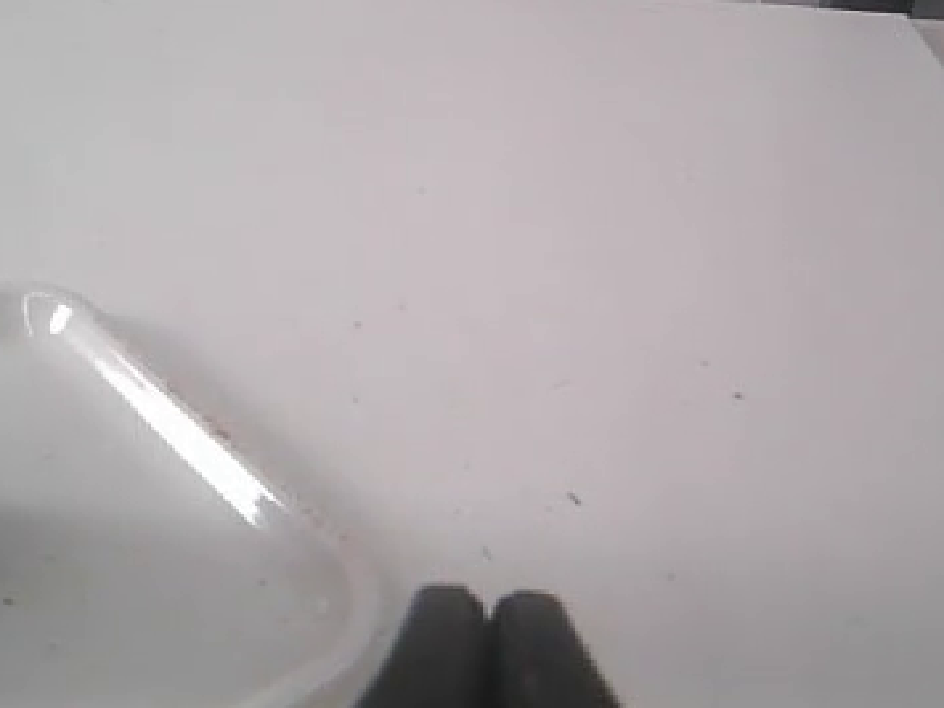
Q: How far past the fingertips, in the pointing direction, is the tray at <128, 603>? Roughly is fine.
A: 19 centimeters
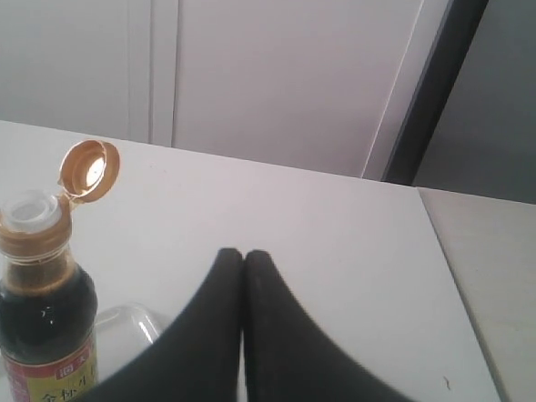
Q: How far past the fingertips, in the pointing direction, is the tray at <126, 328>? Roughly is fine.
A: 28 centimeters
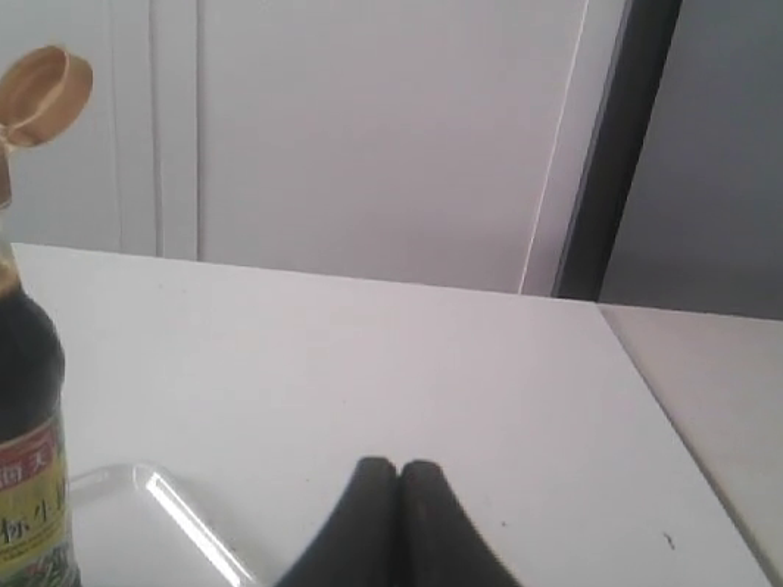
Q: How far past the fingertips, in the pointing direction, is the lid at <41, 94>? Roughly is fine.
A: 17 centimeters
